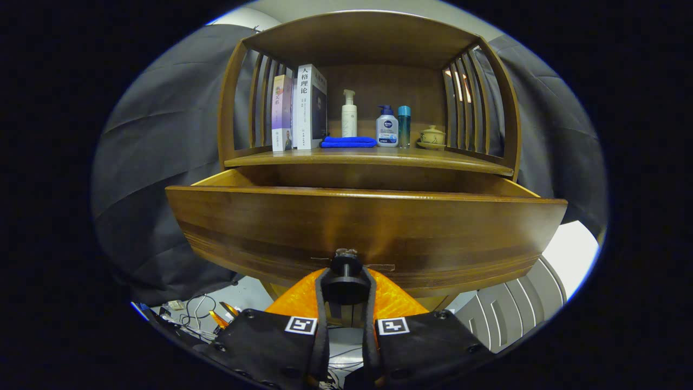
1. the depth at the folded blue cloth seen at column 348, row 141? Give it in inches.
16
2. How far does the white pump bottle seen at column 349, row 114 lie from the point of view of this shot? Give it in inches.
17
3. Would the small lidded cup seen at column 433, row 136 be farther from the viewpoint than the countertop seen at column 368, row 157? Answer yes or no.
Yes
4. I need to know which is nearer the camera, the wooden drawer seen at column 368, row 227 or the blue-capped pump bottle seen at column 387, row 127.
wooden drawer
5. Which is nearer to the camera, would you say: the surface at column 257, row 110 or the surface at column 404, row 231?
surface at column 404, row 231
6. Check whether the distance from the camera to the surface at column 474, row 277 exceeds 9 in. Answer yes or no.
No
